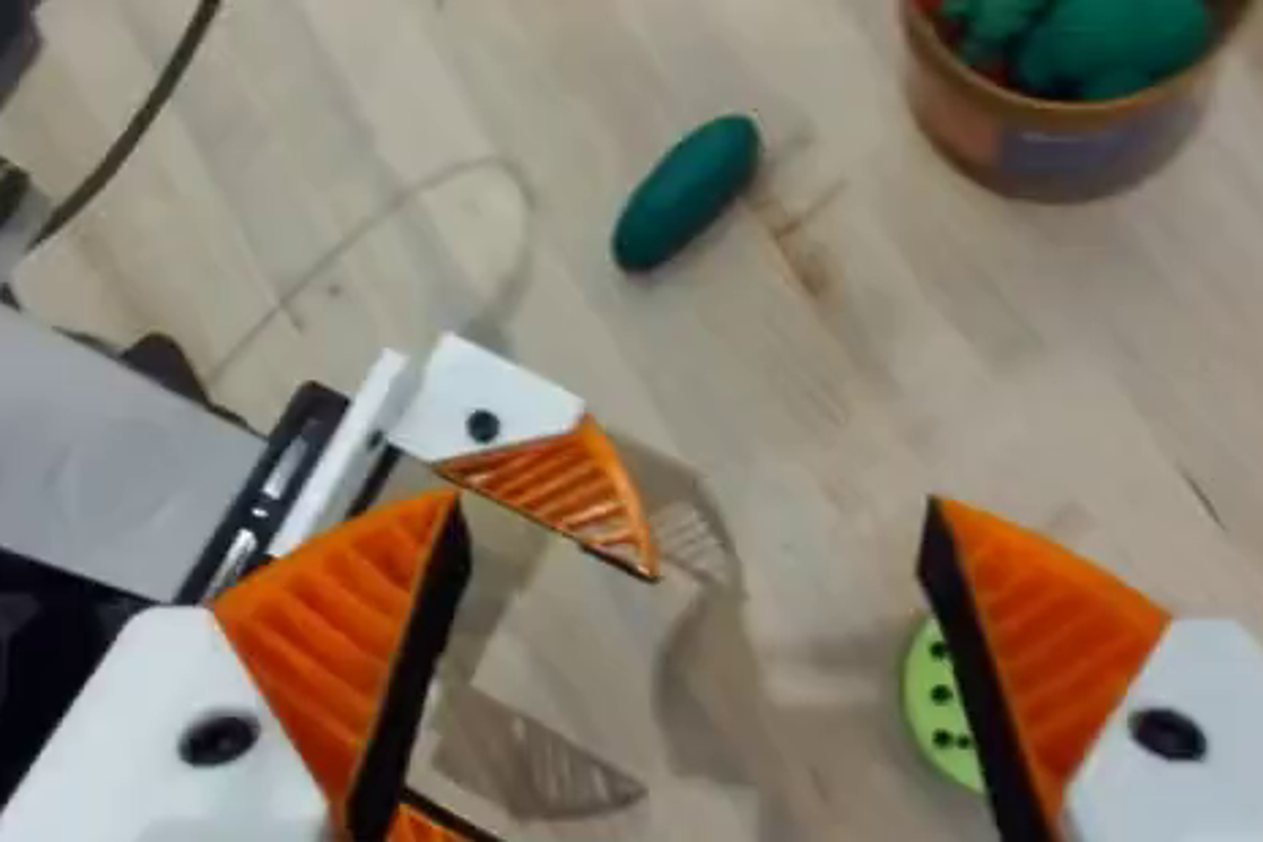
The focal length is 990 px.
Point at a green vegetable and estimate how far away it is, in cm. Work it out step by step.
Position in the image: (699, 177)
Endpoints: (617, 260), (753, 123)
Size in the image = √((753 - 617)² + (260 - 123)²) = 193 px
Real size ≈ 9.0 cm
Distance from the camera = focal length × real size / size in the image = 990 × 9.0 / 193 = 46.2 cm
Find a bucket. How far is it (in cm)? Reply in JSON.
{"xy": [1047, 150], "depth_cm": 41.2}
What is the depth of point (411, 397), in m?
0.313
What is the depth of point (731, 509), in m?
0.476
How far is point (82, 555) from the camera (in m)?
0.268
